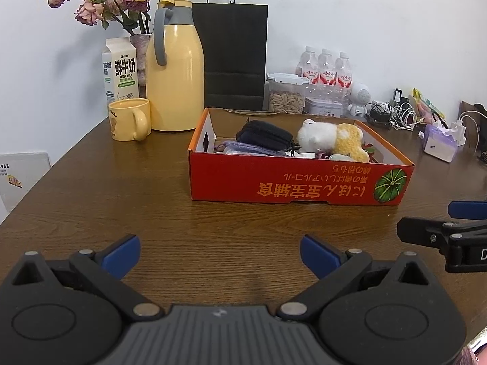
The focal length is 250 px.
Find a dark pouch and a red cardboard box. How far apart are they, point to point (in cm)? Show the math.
Dark pouch: at (262, 133), depth ≈ 34.0 cm
Red cardboard box: at (219, 178), depth ≈ 31.6 cm
Gap across the image ≈ 8.4 cm
Depth gap = 34.0 − 31.6 = 2.4 cm
Distance = √(gap across the image² + depth gap²) = √(8.4² + 2.4²) = 8.7 cm
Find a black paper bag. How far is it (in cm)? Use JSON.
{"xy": [232, 32], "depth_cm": 60.8}
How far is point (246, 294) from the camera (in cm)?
21.1
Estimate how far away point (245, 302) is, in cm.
20.3
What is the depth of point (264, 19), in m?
0.578
